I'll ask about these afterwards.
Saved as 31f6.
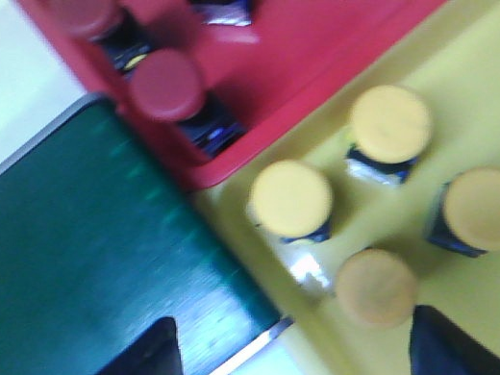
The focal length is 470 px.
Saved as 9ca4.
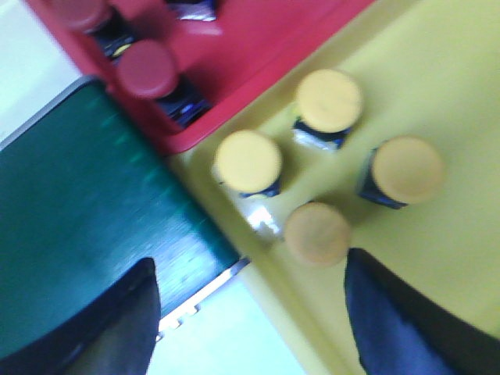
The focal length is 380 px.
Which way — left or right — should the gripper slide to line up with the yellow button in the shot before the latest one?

right

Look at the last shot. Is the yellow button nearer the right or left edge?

right

